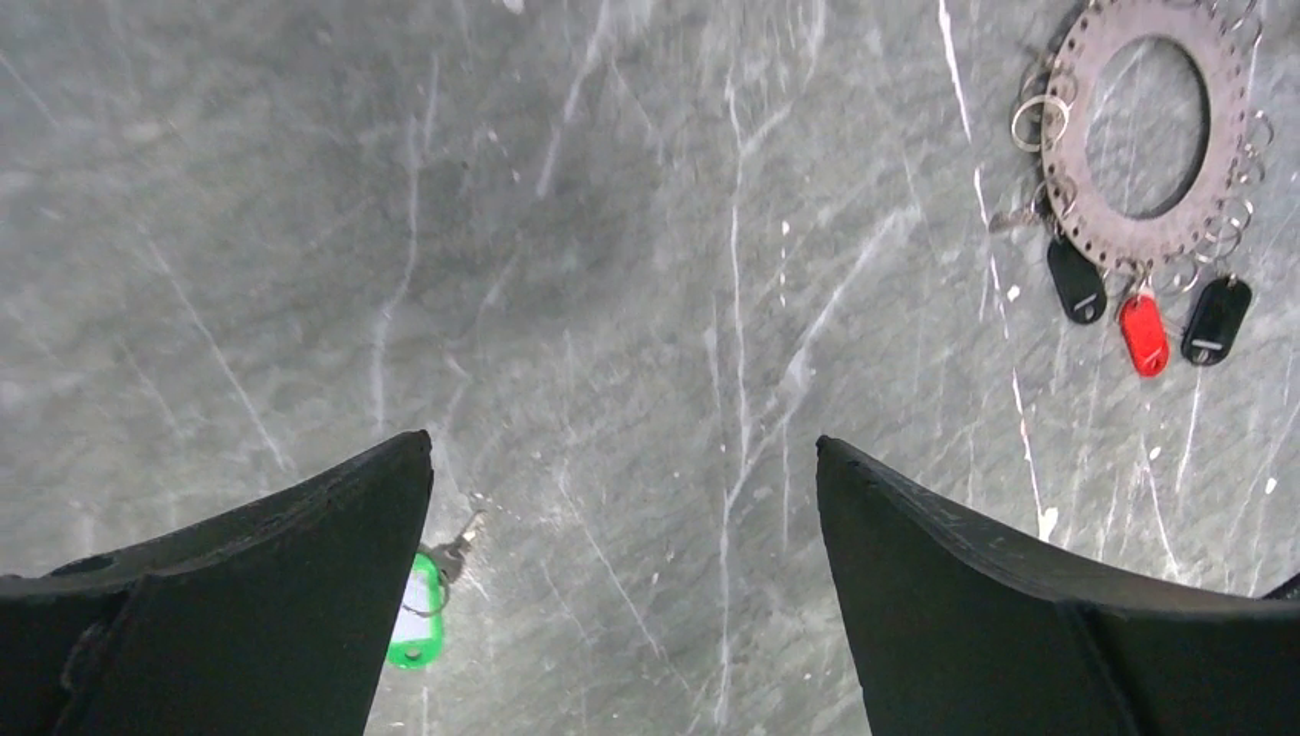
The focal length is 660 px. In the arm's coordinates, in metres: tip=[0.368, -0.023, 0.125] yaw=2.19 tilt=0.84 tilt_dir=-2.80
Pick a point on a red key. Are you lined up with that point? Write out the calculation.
Red key: pixel (1139, 313)
Going straight down, the gripper lands at: (546, 390)
Offset right in the image ≈ 0.309 m
Offset up in the image ≈ 0.034 m
Image right, in the arm's axes = (cos(yaw), sin(yaw)) = (cos(2.19), sin(2.19)) = (-0.580, 0.814)
Image up, in the arm's axes = (-sin(yaw), cos(yaw)) = (-0.814, -0.580)
Move = offset right · image right + offset up · image up = 0.309 · (-0.580, 0.814) + 0.034 · (-0.814, -0.580) = (-0.207, 0.232) m
New position = tip + move = (0.368, -0.023) + (-0.207, 0.232) = (0.161, 0.209) m
Length of the move = √((-0.207)² + 0.232²) = 0.311 m
Lined up (within 0.02 m)? 0.311 ≥ 0.02, so no
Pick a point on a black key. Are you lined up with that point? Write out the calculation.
Black key: pixel (1225, 298)
Going straight down, the gripper lands at: (546, 390)
Offset right in the image ≈ 0.359 m
Offset up in the image ≈ 0.042 m
Image right, in the arm's axes = (cos(yaw), sin(yaw)) = (cos(2.19), sin(2.19)) = (-0.580, 0.814)
Image up, in the arm's axes = (-sin(yaw), cos(yaw)) = (-0.814, -0.580)
Move = offset right · image right + offset up · image up = 0.359 · (-0.580, 0.814) + 0.042 · (-0.814, -0.580) = (-0.242, 0.268) m
New position = tip + move = (0.368, -0.023) + (-0.242, 0.268) = (0.126, 0.245) m
Length of the move = √((-0.242)² + 0.268²) = 0.361 m
Lined up (within 0.02 m)? 0.361 ≥ 0.02, so no
